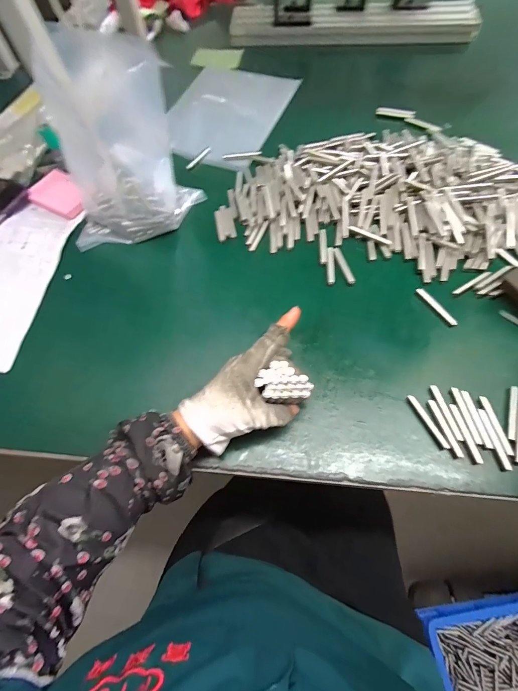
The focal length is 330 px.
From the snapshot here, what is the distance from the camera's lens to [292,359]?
36.8 centimetres

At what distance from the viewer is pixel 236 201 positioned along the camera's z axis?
0.49m

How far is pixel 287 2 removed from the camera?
711mm

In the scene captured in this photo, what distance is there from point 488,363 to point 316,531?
31.6 centimetres

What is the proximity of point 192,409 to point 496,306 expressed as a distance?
1.215 ft

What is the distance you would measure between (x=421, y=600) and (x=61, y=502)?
2.965ft

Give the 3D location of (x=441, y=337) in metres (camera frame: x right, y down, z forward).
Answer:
(0.209, -0.009, 0.381)

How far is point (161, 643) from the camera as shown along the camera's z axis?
236 millimetres

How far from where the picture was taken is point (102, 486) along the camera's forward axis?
26.1 cm

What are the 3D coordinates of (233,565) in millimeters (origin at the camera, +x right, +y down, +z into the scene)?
(-31, 272, 412)

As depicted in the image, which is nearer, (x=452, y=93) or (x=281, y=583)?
(x=281, y=583)

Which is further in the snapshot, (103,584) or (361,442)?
(103,584)

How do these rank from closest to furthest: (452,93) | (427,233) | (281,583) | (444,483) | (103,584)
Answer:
(444,483) → (281,583) → (427,233) → (103,584) → (452,93)

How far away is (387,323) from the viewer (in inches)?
15.48

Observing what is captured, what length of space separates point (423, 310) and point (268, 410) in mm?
232

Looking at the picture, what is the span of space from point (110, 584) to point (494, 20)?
4.577ft

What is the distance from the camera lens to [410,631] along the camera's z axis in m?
0.42

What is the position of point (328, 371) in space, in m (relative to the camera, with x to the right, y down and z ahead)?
(0.076, 0.029, 0.365)

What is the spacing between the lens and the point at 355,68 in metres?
0.74

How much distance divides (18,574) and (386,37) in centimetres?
104.4

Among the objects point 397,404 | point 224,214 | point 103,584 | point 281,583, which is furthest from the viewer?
point 103,584

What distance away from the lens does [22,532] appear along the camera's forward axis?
0.24 m

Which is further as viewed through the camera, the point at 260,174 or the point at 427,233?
the point at 260,174
